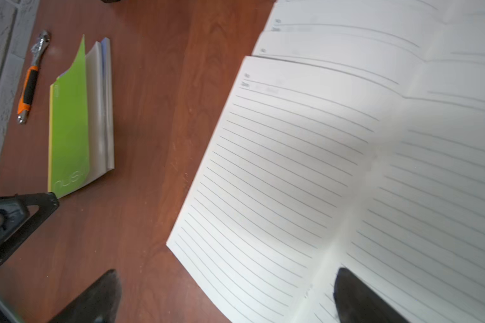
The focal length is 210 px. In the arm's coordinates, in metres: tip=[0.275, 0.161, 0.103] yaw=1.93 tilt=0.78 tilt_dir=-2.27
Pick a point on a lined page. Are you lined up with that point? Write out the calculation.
Lined page: at (288, 157)
Going straight down, the gripper lands at: (277, 248)
Offset right in the picture ~ 0.013 m
Offset up in the picture ~ 0.069 m
Picture right, in the arm's axes = (cos(yaw), sin(yaw)) = (cos(1.93), sin(1.93)) = (-0.352, 0.936)
Picture up, in the arm's axes = (-sin(yaw), cos(yaw)) = (-0.936, -0.352)
Move = offset right * picture right + offset up * picture up = 0.013 * (-0.352, 0.936) + 0.069 * (-0.936, -0.352) = (-0.069, -0.012) m
New position = tip + move = (0.275, 0.161) + (-0.069, -0.012) = (0.206, 0.149) m
Length of the move = sqrt((-0.069)**2 + (-0.012)**2) = 0.070 m
Lined up (within 0.02 m)? 0.070 >= 0.02, so no
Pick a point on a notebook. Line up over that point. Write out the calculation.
Notebook: at (80, 146)
Going straight down, the gripper lands at: (277, 248)
Offset right in the picture ~ -0.288 m
Offset up in the picture ~ 0.110 m
Picture right, in the arm's axes = (cos(yaw), sin(yaw)) = (cos(1.93), sin(1.93)) = (-0.352, 0.936)
Picture up, in the arm's axes = (-sin(yaw), cos(yaw)) = (-0.936, -0.352)
Move = offset right * picture right + offset up * picture up = -0.288 * (-0.352, 0.936) + 0.110 * (-0.936, -0.352) = (-0.002, -0.308) m
New position = tip + move = (0.275, 0.161) + (-0.002, -0.308) = (0.273, -0.147) m
Length of the move = sqrt((-0.002)**2 + (-0.308)**2) = 0.308 m
Already lined up (within 0.02 m)? 0.308 >= 0.02, so no
